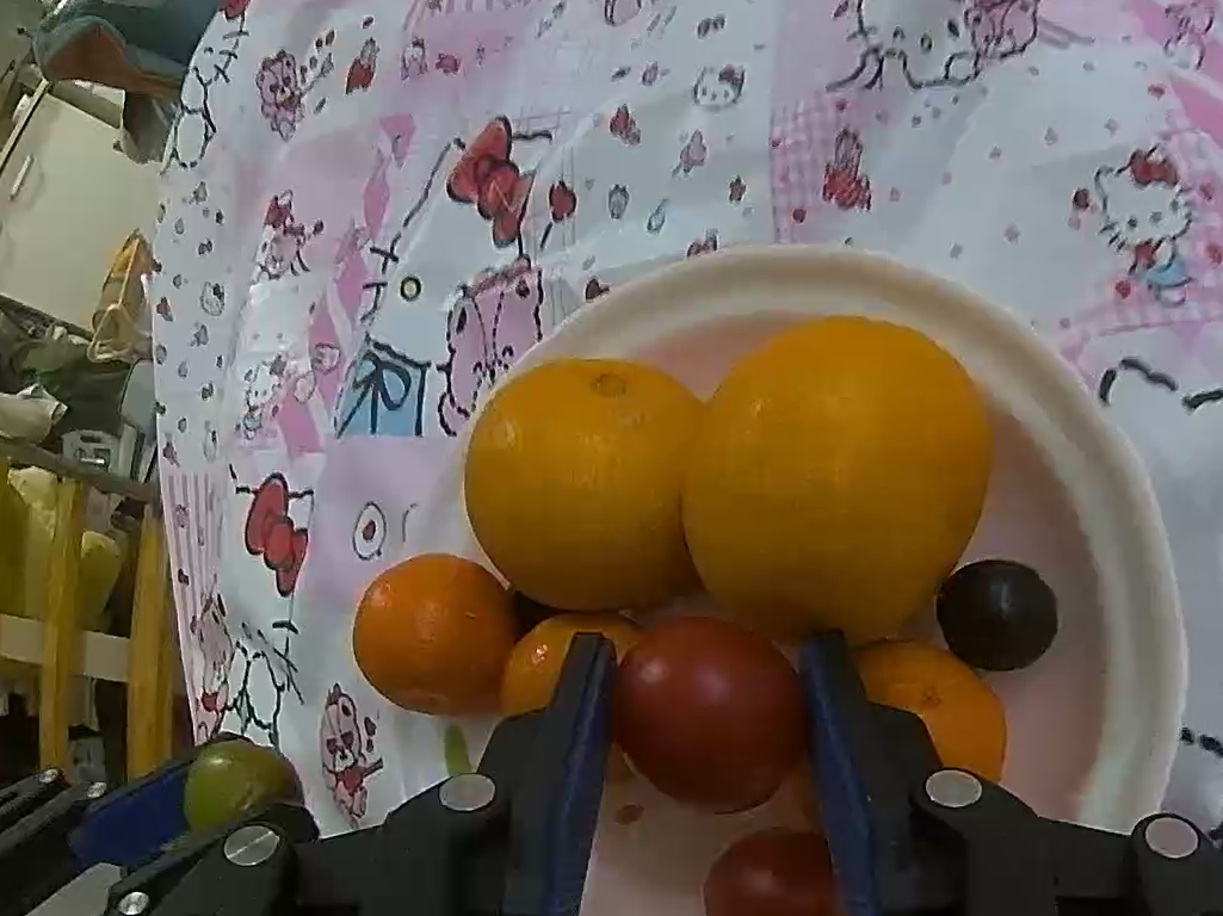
Measured across, the red tomato at pixel [710, 716] comes to 3 centimeters.
Relative to the camera, the green fruit at pixel [233, 780] sits at a depth of 13 centimeters.
The z-distance from the camera to the red tomato at pixel [710, 716] is 11 centimeters.
